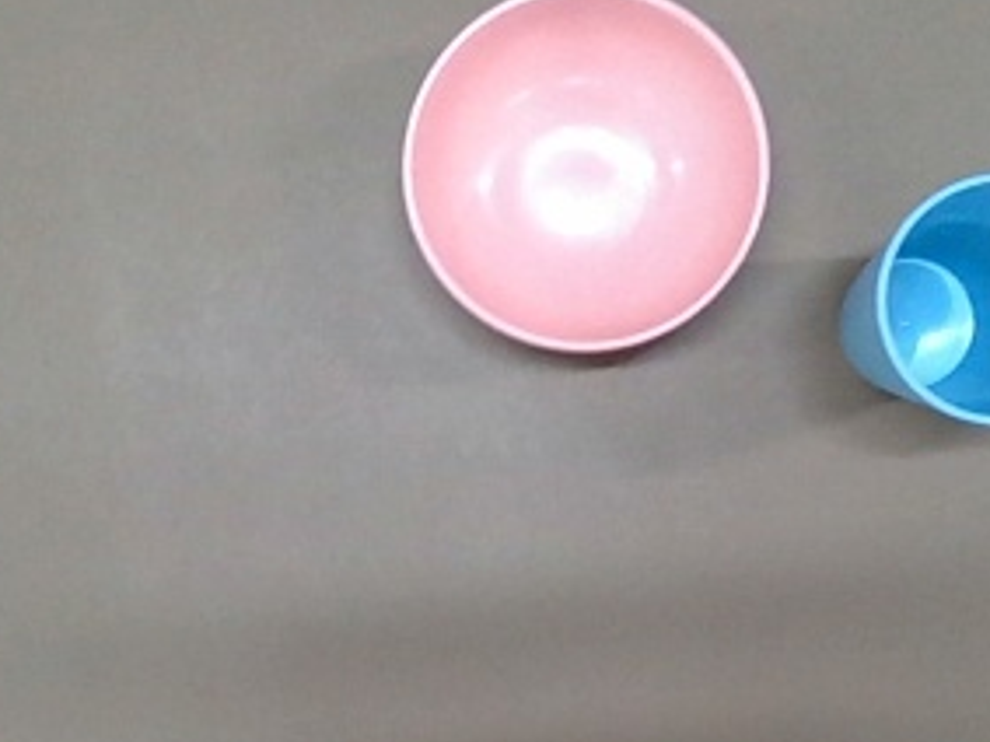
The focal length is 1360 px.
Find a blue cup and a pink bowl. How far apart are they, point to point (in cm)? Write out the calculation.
Blue cup: pixel (984, 320), depth ≈ 54.0 cm
Pink bowl: pixel (585, 145), depth ≈ 54.1 cm
Offset across the image ≈ 17.4 cm
Depth offset = 54.1 − 54.0 = 0.1 cm
Straight-line distance = √(offset across the image² + depth offset²) = √(17.4² + 0.1²) = 17.4 cm
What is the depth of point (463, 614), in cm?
56.9
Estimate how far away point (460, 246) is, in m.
0.531
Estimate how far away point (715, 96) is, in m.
0.511
